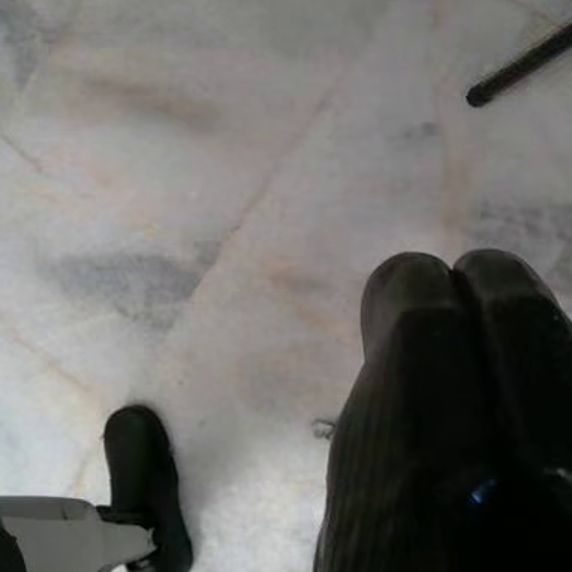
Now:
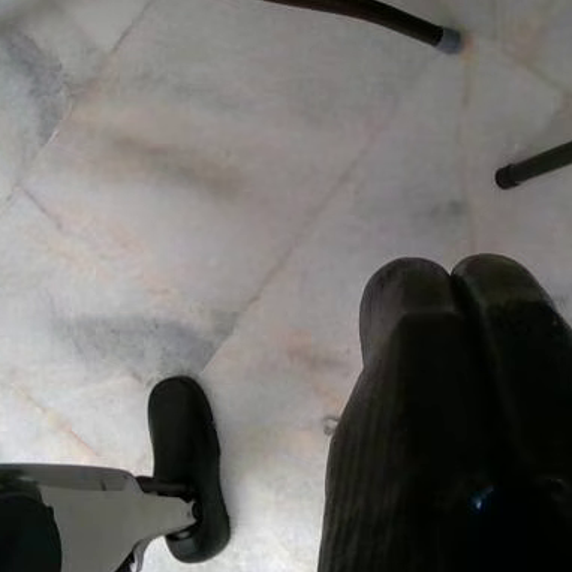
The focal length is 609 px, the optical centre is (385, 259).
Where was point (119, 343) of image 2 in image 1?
[104, 280]
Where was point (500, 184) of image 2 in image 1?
[472, 103]
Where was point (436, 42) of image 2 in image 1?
out of view
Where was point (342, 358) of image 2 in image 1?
[323, 279]
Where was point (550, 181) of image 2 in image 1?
[520, 99]
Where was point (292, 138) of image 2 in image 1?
[267, 70]
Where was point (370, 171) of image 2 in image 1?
[344, 98]
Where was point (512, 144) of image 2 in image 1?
[482, 65]
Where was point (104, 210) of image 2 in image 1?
[83, 150]
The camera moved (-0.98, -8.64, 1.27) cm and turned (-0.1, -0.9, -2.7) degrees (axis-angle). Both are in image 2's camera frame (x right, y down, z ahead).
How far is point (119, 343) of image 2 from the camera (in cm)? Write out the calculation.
In image 1: (104, 280)
Lens distortion: small
Without the rotation = (104, 280) rotated by (0.1, 0.9, 2.7) degrees = (115, 266)
Disparity in y = 266 - 343 = -77 px
Pixels from centre = 266 - 259 = 7 px
Depth = (focal length * move down - pixels from centre * move ahead) / disparity = (609 * (-8.64) - 7 * 1.27) / (-77) = (-5261.76 - 8.89) / (-77) = -5270.65 / (-77) = 68.4 cm
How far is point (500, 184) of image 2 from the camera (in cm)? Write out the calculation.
In image 1: (472, 103)
Lens distortion: small
Without the rotation = (472, 103) rotated by (0.1, 0.9, 2.7) degrees = (489, 106)
Disparity in y = 106 - 184 = -78 px
Pixels from centre = 106 - 259 = -153 px
Depth = (focal length * move down - pixels from centre * move ahead) / disparity = (609 * (-8.64) - (-153) * 1.27) / (-78) = (-5261.76 - (-194.31)) / (-78) = -5067.45 / (-78) = 65.0 cm
